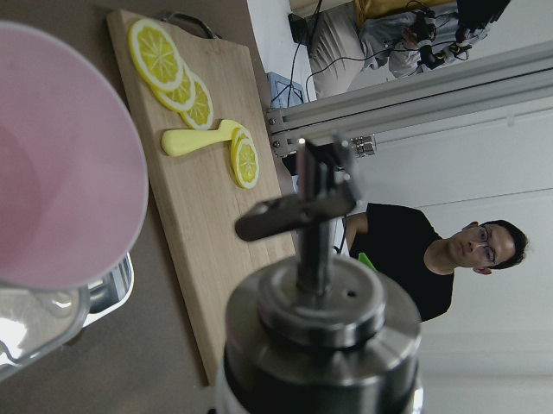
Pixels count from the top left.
Question: Can you tell how far the cap @ (x=314, y=311) is from the camera (millimetres)?
Answer: 168 millimetres.

Question: the person @ (x=450, y=260) or the spot at pixel (x=202, y=123) nearer to camera
Answer: The spot at pixel (x=202, y=123).

Question: checking depth order, the spot at pixel (x=278, y=293) or the spot at pixel (x=333, y=22) nearer the camera?
Answer: The spot at pixel (x=278, y=293).

Question: Which of these two is further from the camera: the spot at pixel (x=50, y=18), the cup @ (x=53, y=172)?
Answer: The spot at pixel (x=50, y=18).

Question: depth of the spot at pixel (x=530, y=337)
Report lengths in millimetres.
Answer: 2186 millimetres.

Question: Where along the depth axis is the spot at pixel (x=329, y=50), counting from the camera (millimetres)?
Answer: 1360 millimetres.

Question: I'd like the distance from the camera to the spot at pixel (x=199, y=168). Report lengths in millimetres.
Answer: 377 millimetres.

